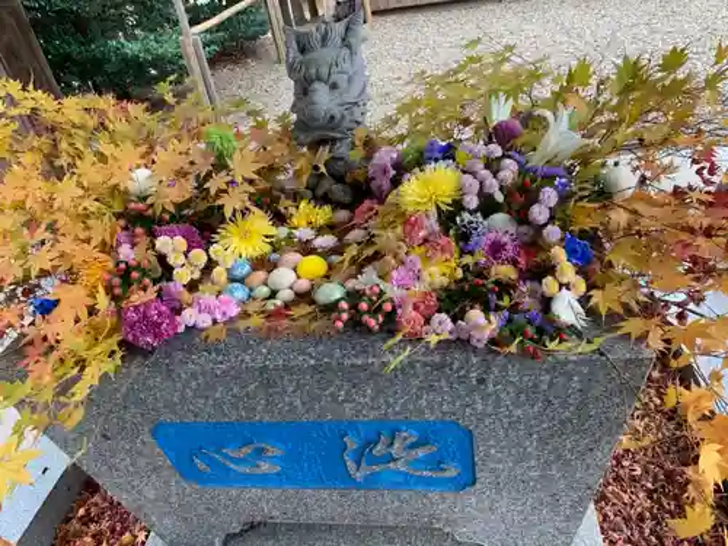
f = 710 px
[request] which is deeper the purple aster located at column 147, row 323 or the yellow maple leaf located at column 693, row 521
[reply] the purple aster
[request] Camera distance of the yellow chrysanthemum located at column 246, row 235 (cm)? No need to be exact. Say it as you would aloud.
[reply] one hundred twenty-five centimetres
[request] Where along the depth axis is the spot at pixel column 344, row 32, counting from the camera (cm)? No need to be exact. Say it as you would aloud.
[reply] one hundred twenty-three centimetres
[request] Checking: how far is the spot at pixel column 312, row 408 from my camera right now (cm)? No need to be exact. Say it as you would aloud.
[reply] one hundred nineteen centimetres
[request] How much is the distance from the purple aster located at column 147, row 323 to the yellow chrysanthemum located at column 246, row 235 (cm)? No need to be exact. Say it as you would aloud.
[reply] twenty-three centimetres
